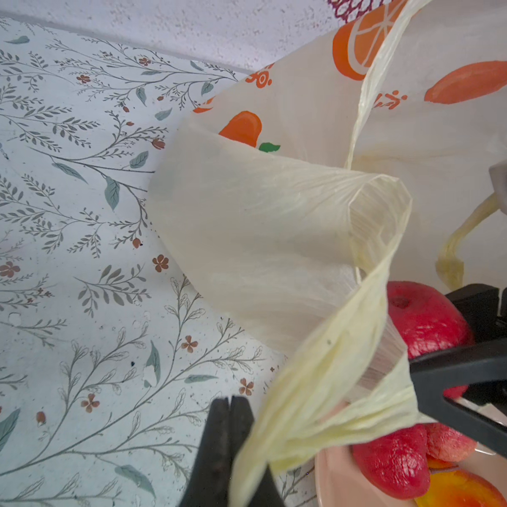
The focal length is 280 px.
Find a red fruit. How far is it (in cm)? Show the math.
Pixel: (390, 458)
Endpoints: (366, 477), (426, 457)
Size in the image = sqrt((426 - 366)^2 + (477 - 457)^2) = 63 px
Physical size ≈ 4.6 cm
Distance = focal length * physical size / size in the image = 280 * 4.6 / 63 = 20.4 cm
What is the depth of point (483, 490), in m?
0.22
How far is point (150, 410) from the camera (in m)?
0.23
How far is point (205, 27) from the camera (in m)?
0.45
